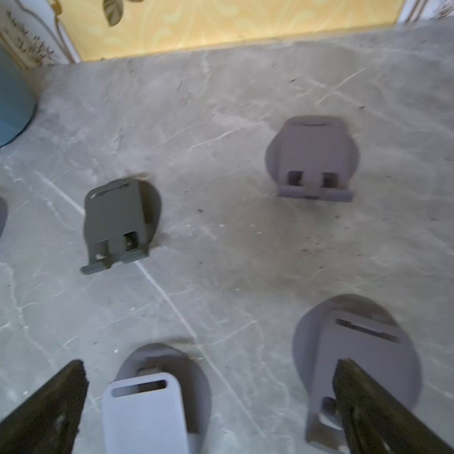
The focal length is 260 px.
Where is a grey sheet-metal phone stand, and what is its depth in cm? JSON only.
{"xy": [312, 153], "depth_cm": 24.4}
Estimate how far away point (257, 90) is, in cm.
30.2
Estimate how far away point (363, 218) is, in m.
0.226
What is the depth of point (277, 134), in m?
0.274
